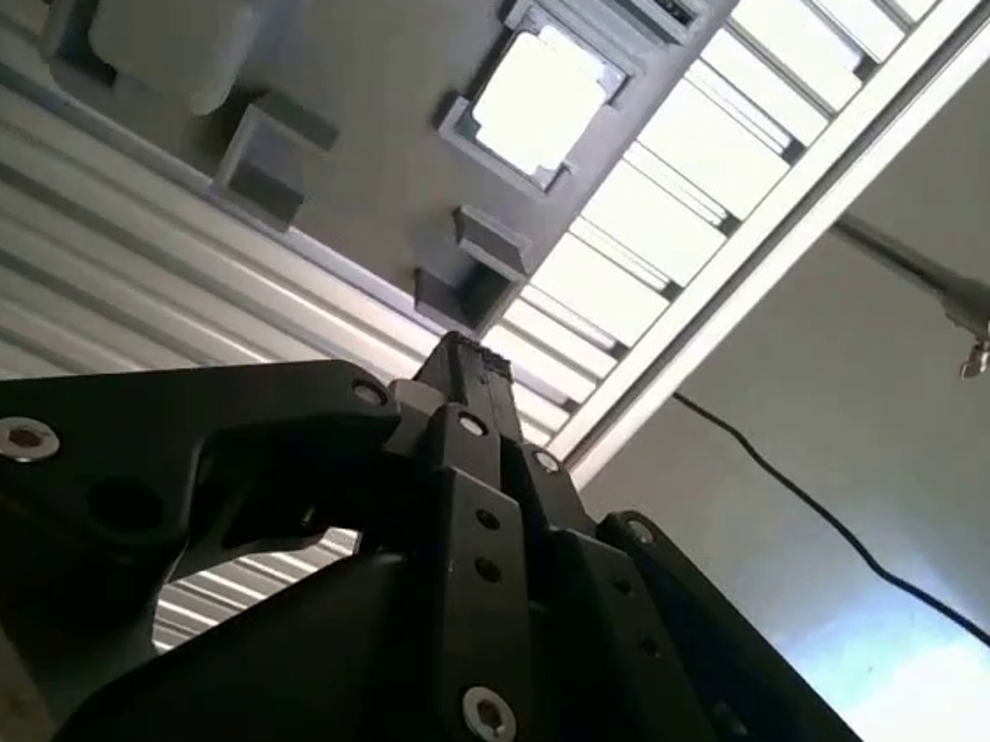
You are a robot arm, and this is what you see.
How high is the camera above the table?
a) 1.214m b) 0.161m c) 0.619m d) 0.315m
d)
